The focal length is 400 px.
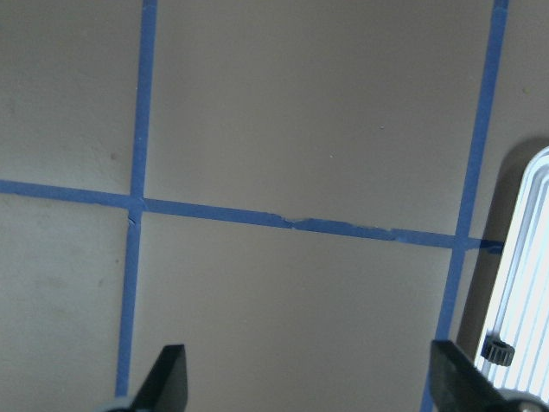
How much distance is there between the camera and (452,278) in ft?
0.984

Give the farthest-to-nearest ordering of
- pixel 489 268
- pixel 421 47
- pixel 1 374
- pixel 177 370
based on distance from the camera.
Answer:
pixel 1 374, pixel 489 268, pixel 421 47, pixel 177 370

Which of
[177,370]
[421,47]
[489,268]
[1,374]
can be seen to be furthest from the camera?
[1,374]

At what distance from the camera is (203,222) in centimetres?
29.8

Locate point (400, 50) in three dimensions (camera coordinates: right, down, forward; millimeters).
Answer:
(87, -107, 276)

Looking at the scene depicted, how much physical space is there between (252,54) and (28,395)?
32.1cm

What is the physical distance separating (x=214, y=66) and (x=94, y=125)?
0.096m

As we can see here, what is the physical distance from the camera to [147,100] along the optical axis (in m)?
0.286

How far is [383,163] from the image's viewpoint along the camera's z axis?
288mm

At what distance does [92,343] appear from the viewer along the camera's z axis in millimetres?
316

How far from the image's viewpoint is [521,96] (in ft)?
0.914

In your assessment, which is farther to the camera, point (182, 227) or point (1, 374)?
point (1, 374)

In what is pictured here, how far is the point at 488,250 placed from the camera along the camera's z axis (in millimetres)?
296

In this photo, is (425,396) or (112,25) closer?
(112,25)

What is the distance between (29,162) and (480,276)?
344 millimetres

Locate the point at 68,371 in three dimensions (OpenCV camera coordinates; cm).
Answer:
(-16.4, 13.2, 32.0)

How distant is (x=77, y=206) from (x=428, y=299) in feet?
0.891

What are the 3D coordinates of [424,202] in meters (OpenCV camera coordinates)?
(0.109, -0.003, 0.292)

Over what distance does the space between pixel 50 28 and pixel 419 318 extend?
340mm

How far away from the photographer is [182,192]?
0.969ft

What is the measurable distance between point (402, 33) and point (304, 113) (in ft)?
0.279

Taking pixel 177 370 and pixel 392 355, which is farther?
pixel 392 355

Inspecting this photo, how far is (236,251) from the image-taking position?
0.301m
